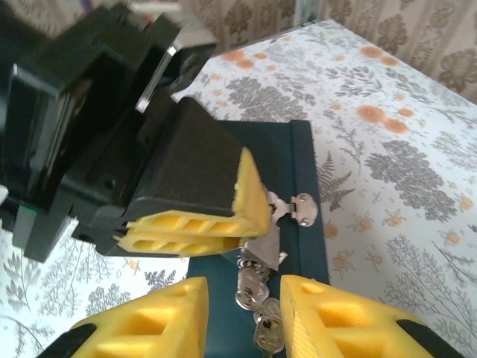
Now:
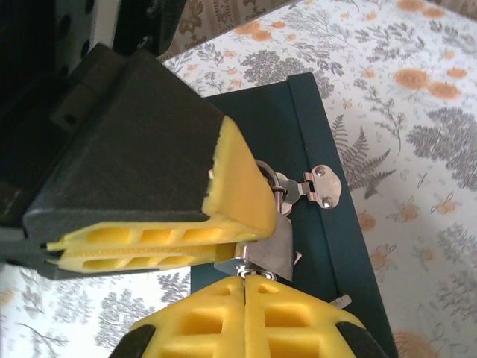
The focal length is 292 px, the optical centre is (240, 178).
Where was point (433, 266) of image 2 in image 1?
[382, 268]
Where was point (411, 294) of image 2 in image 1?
[365, 291]
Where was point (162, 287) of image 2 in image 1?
[149, 283]
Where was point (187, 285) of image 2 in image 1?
[172, 281]
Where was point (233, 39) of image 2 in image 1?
[219, 64]
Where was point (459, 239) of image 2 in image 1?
[403, 247]
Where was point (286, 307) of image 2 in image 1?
moved
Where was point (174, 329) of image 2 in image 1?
on the gripper
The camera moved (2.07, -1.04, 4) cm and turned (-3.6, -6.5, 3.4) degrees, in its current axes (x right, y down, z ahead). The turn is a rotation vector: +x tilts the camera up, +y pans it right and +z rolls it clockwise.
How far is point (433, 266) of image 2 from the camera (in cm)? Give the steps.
Match in image 1: (382, 268)
Lens distortion: small
Corrected for the turn = (382, 268) rotated by (3.6, 6.5, -3.4) degrees = (428, 244)
Shift in y = 244 - 266 = -22 px
Pixels from centre = 244 - 178 = 66 px
Depth = (focal length * move down - pixels from centre * move ahead) / shift = (292 * (-1.04) - 66 * 4) / (-22) = (-303.68 - 264) / (-22) = -567.68 / (-22) = 25.8 cm
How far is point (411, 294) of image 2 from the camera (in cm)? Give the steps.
Match in image 1: (365, 291)
Lens distortion: small
Corrected for the turn = (365, 291) rotated by (3.6, 6.5, -3.4) degrees = (409, 267)
Shift in y = 267 - 294 = -27 px
Pixels from centre = 267 - 178 = 89 px
Depth = (focal length * move down - pixels from centre * move ahead) / shift = (292 * (-1.04) - 89 * 4) / (-27) = (-303.68 - 356) / (-27) = -659.68 / (-27) = 24.4 cm
